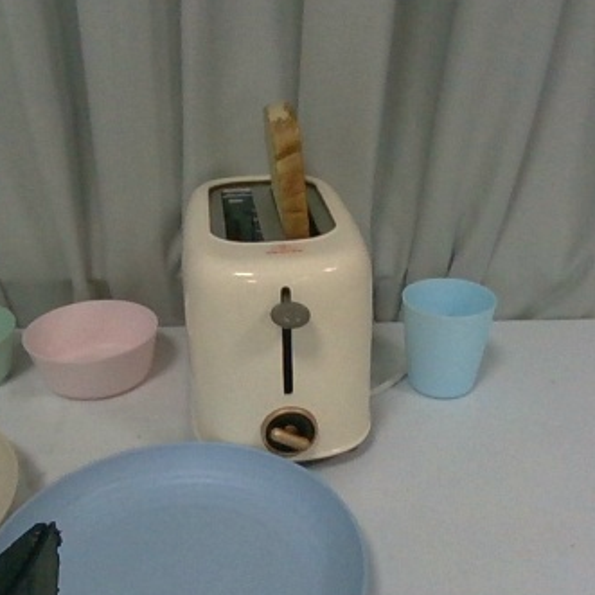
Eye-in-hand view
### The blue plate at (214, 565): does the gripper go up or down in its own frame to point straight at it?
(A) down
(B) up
A

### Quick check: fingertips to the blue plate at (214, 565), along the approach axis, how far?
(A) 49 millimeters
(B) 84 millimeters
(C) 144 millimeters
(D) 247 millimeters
D

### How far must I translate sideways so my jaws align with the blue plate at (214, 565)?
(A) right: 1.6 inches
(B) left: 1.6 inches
B

